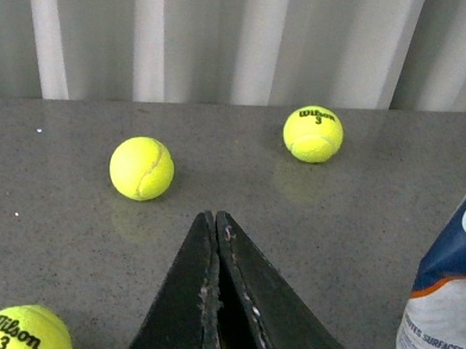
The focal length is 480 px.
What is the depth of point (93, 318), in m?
0.39
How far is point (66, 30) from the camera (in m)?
0.62
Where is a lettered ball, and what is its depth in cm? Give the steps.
Position in the image: (312, 132)
Opposite edges: (283, 134), (342, 134)
Size in pixels = 342 - 283 = 59 px
Actual size ≈ 6.8 cm
Distance from the camera = focal length * actual size / size in pixels = 480 * 6.8 / 59 = 55.3 cm
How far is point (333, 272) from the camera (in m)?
0.44
